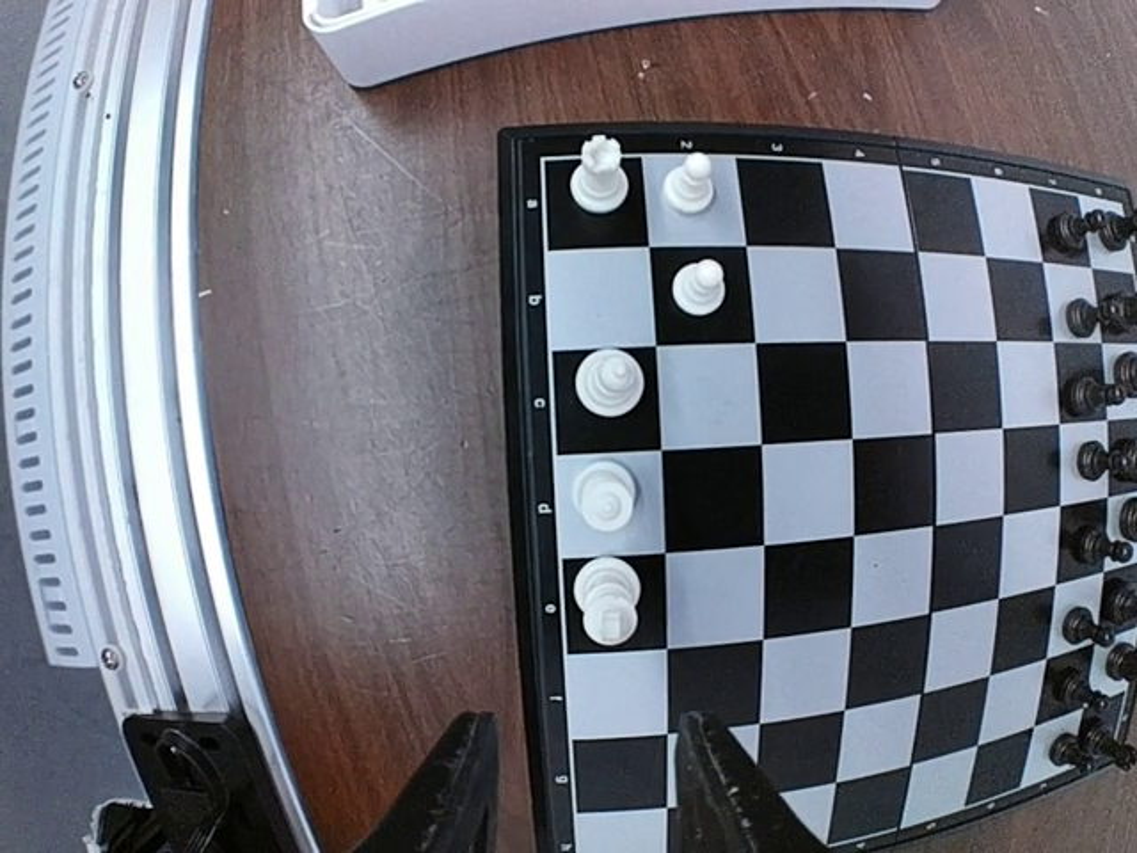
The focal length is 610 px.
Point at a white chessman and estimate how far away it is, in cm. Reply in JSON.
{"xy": [597, 185], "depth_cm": 17.4}
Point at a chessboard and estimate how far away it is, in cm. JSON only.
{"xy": [823, 425], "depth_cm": 18.1}
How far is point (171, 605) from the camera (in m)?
0.197
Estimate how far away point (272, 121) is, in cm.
20.0
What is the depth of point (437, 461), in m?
0.198
